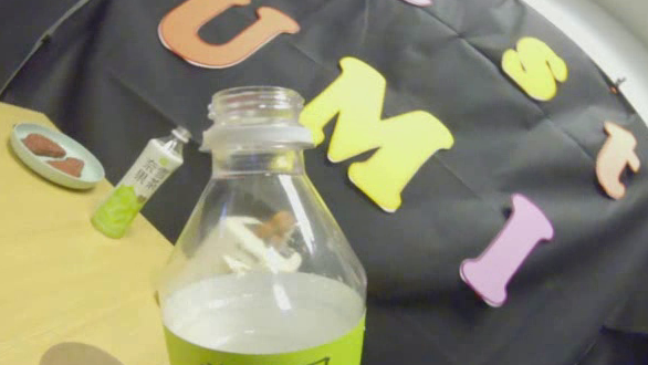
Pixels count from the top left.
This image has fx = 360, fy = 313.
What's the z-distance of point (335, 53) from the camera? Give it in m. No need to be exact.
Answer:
0.77
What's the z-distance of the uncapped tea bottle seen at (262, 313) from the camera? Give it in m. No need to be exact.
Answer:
0.08
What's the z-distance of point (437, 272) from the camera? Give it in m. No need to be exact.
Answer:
0.70
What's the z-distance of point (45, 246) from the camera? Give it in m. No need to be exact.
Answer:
0.33
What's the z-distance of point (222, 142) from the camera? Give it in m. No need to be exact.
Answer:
0.10
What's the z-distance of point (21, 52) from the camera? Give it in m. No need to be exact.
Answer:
0.64
